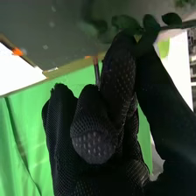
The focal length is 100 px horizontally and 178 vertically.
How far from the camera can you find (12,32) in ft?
0.345

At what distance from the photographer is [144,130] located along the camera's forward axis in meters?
1.386

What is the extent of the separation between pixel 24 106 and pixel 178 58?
9.092 feet

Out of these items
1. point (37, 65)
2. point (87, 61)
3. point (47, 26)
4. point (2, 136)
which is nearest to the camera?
point (47, 26)

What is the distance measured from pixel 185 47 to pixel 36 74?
2858 mm

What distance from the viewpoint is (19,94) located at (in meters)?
1.064

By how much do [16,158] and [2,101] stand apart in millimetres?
368

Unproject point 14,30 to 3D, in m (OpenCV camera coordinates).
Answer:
(-0.089, -0.040, 0.103)

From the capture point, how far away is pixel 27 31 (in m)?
0.111

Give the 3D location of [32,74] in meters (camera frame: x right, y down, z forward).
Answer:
(-0.162, -0.031, 0.237)

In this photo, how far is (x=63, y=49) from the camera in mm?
184

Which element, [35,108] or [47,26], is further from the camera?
[35,108]

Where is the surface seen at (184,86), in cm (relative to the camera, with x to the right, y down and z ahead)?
(185.1, -13.6, 212.7)

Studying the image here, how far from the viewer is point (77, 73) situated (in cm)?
122.6

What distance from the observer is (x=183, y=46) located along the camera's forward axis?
2.128 meters

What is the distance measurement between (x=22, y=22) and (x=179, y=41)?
2757 millimetres

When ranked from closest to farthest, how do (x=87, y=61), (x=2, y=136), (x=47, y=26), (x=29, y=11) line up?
(x=29, y=11) → (x=47, y=26) → (x=87, y=61) → (x=2, y=136)

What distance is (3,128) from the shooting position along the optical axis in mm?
1027

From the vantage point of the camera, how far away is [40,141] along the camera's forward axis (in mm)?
1104

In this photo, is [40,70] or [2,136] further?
[2,136]

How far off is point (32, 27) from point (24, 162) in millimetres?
1278

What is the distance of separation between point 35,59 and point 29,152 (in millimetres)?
1167

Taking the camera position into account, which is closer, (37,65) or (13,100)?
(37,65)
